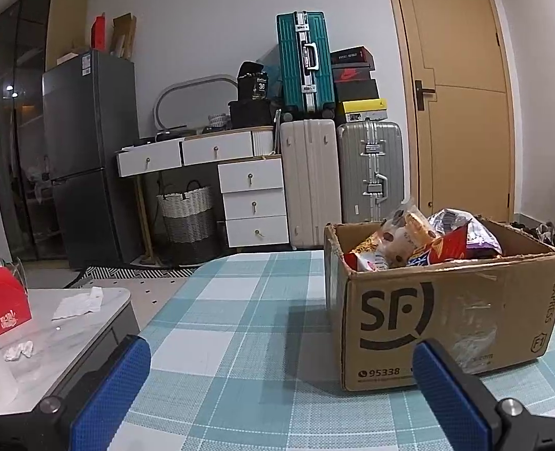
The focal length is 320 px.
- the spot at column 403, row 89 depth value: 2.26 m.
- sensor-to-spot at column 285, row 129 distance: 1.88 m.
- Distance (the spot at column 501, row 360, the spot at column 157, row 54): 2.96 m.
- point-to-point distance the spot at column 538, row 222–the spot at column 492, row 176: 0.59 m.
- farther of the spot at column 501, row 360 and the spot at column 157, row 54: The spot at column 157, row 54.
